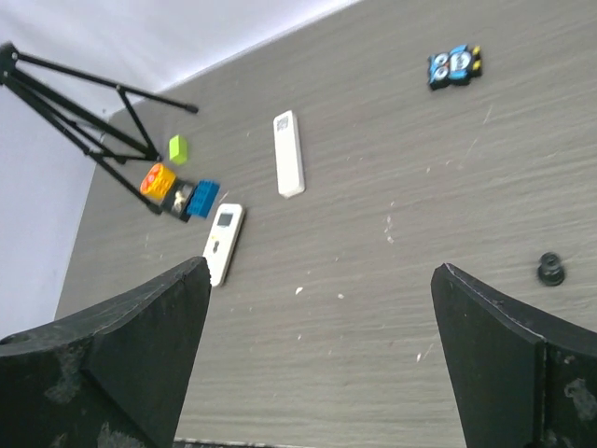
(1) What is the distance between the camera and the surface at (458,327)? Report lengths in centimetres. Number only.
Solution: 12
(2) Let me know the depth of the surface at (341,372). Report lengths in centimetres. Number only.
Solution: 48
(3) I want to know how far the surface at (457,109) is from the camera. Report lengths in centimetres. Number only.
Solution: 52
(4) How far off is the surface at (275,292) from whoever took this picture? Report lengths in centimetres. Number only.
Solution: 57
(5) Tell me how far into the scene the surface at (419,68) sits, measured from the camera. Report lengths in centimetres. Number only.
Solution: 58
